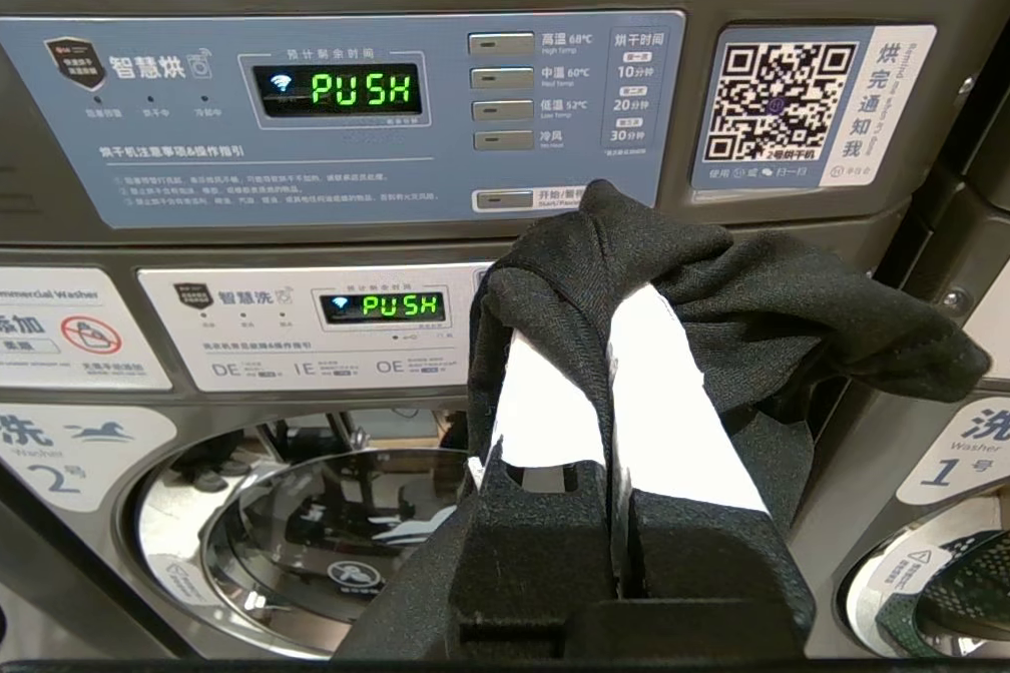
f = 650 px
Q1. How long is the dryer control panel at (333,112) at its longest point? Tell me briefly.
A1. Probably 274 mm.

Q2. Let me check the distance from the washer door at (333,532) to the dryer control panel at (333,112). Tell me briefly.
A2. roughly 433 mm

